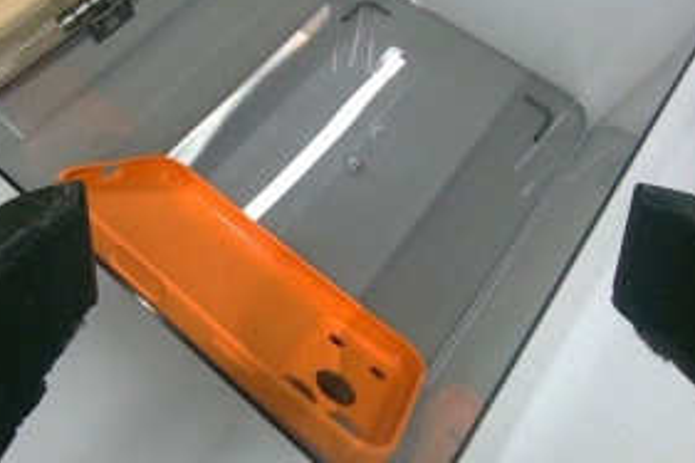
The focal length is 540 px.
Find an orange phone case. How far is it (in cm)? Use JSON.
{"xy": [322, 365], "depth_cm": 20.2}
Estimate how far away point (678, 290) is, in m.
0.077
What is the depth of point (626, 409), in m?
0.228
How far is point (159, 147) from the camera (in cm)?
27.4
